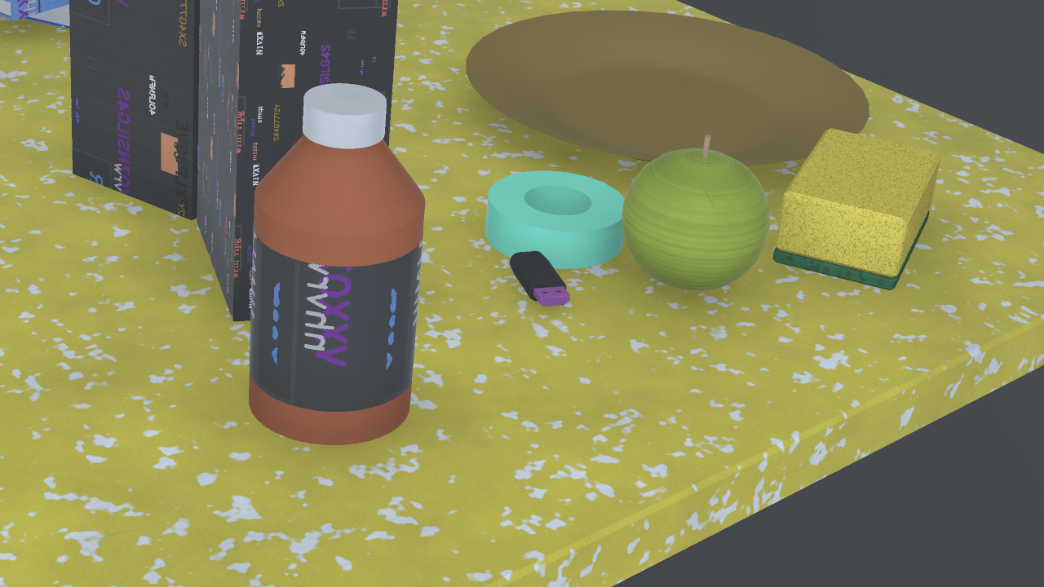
I'd like to know the distance between the plug located at 539,278 and the spot at pixel 428,571. Measure in centimeters.
21.1 centimetres.
Using depth, how far is the plate located at 664,86 from the bottle located at 335,277? Measure in centimeters.
42.4 centimetres.
I want to know how far the plate located at 664,86 is from the camera. Measure in centimeters.
108.3 centimetres.
